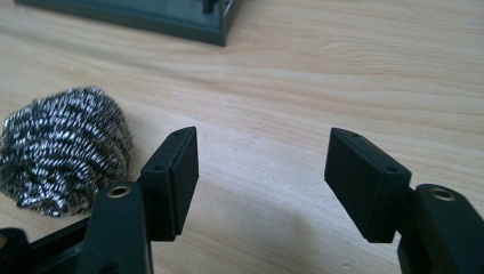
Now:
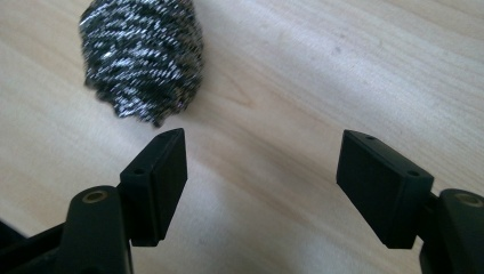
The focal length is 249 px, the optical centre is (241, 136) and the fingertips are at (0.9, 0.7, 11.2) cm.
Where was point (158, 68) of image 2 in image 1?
[72, 149]
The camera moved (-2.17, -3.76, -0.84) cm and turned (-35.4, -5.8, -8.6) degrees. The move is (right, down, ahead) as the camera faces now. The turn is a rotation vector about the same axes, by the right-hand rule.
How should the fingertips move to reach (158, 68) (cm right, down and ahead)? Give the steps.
In image 1: (72, 149)
Lens distortion: small
Corrected for the turn = (72, 149) rotated by (35.4, 5.8, 8.6) degrees = (89, -47)
Disparity in y = -47 - 68 = -115 px
Pixels from centre = -47 - 136 = -183 px
Depth = (focal length * move down - pixels from centre * move ahead) / disparity = (249 * (-3.76) - (-183) * (-0.84)) / (-115) = (-936.24 - 153.72) / (-115) = -1089.96 / (-115) = 9.5 cm
Right of the camera = (x - centre x) * depth / focal length = (158 - 241) * 9.5 / 249 = -3.2 cm
Down from the camera = (y - centre y) * depth / focal length = (68 - 136) * 9.5 / 249 = -2.6 cm
Offset = (right, down, depth) - fingertips = (-3.2, -2.6, 9.5) - (0.9, 0.7, 11.2) = (-4.1, -3.3, -1.7) cm
Between the fingers? no
